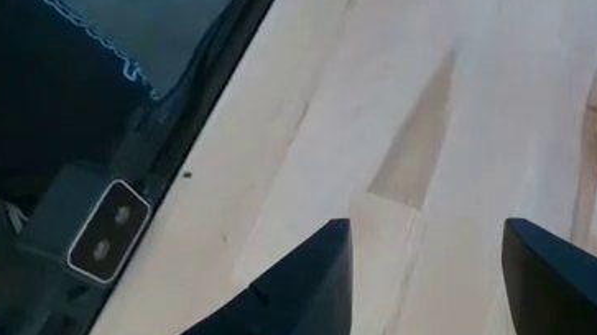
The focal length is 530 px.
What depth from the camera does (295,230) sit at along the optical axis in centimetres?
29.3

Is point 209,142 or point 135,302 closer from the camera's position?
point 135,302

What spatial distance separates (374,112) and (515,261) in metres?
0.230

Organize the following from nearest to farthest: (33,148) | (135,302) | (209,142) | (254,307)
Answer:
(254,307)
(135,302)
(209,142)
(33,148)

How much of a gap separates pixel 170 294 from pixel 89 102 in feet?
1.709

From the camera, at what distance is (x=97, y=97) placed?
0.746 metres

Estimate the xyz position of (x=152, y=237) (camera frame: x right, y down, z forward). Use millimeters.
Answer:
(-75, 36, 297)

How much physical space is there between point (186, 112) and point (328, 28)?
0.103 m

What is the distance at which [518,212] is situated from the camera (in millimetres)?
287

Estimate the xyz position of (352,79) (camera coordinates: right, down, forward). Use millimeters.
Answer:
(34, -54, 327)

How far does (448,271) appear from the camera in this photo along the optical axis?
27.8 cm

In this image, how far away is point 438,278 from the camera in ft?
0.907

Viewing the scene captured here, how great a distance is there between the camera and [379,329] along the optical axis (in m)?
0.269

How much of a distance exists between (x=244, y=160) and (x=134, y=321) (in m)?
0.099

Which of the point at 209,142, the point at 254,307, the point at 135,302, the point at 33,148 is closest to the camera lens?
the point at 254,307

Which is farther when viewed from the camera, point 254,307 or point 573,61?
point 573,61

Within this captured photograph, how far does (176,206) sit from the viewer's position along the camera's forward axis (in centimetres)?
30.3

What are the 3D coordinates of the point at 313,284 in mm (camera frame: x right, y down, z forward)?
(2, 16, 76)

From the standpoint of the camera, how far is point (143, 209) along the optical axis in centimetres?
28.3

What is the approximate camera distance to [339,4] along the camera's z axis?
1.147ft

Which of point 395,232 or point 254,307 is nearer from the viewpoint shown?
point 254,307

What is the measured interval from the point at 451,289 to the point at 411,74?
0.438 ft
